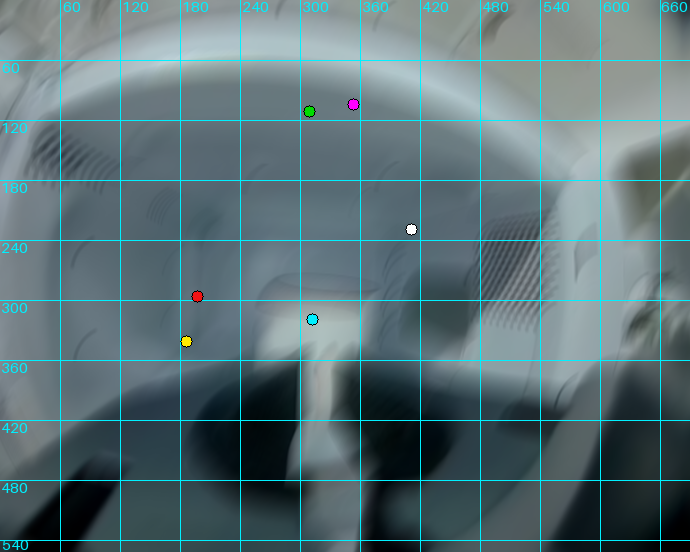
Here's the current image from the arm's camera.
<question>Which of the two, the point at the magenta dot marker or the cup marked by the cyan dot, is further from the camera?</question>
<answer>The cup marked by the cyan dot is the farther one.</answer>
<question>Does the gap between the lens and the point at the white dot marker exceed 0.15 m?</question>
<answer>yes</answer>
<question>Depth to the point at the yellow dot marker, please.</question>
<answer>Close to 0.202 m.</answer>
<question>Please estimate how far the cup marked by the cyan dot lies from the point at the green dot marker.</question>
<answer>Around 0.092 m.</answer>
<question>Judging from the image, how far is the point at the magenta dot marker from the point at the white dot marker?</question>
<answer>My estimate is 0.214 m.</answer>
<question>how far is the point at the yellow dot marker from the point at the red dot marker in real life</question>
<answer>It comes to 0.066 m.</answer>
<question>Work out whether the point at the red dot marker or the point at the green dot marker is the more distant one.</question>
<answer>Farther: the point at the red dot marker</answer>
